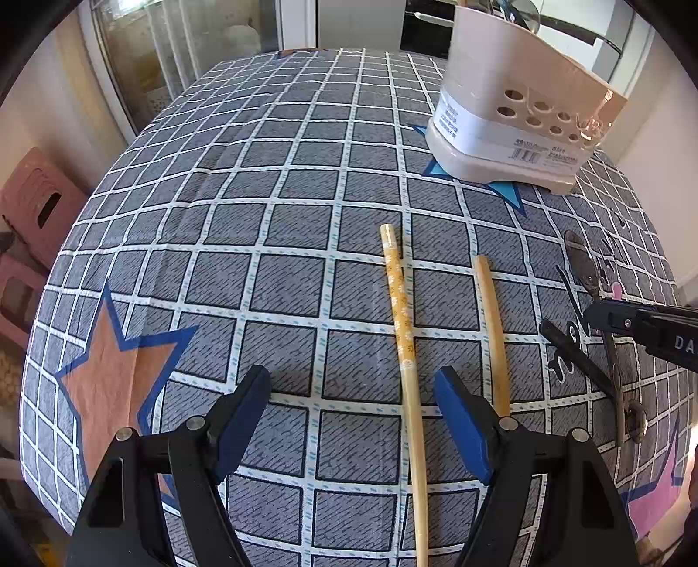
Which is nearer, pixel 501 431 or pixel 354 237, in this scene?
pixel 501 431

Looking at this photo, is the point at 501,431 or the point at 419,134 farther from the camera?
the point at 419,134

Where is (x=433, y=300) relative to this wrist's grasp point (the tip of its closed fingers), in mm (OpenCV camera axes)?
(44, -34, 8)

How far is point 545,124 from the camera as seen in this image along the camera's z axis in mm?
124

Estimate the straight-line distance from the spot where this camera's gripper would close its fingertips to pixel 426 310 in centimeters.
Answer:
4.9

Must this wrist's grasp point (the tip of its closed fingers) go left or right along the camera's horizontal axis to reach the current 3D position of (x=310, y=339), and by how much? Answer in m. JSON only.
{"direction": "left", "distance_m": 0.020}

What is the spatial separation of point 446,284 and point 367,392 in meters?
0.073

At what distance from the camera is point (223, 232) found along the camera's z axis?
0.154m

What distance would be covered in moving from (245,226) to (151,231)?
83 millimetres

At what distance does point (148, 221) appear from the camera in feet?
0.524

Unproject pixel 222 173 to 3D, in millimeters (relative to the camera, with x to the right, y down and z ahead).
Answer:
(-102, -98, 178)

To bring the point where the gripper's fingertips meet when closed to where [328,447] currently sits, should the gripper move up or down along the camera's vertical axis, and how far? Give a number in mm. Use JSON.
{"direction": "down", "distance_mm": 32}

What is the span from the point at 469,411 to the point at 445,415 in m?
0.021

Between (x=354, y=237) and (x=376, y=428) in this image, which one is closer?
(x=376, y=428)

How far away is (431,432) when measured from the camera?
4.38 inches

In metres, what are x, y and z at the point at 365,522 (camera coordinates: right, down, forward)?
(0.006, 0.103, 0.092)

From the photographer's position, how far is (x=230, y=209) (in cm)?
16.1

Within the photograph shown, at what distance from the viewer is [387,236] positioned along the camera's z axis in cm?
14.9

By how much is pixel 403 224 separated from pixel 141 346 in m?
0.176

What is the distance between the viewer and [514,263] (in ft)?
0.497

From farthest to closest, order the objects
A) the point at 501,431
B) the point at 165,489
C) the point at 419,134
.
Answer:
the point at 419,134
the point at 165,489
the point at 501,431

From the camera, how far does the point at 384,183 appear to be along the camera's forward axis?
174 millimetres

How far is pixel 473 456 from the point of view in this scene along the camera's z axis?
0.069 meters

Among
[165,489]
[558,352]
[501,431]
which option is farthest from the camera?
[558,352]

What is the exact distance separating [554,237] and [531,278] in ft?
0.186

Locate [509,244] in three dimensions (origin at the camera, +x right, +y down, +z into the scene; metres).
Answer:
(0.106, -0.036, 0.156)

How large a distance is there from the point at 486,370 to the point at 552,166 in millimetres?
183
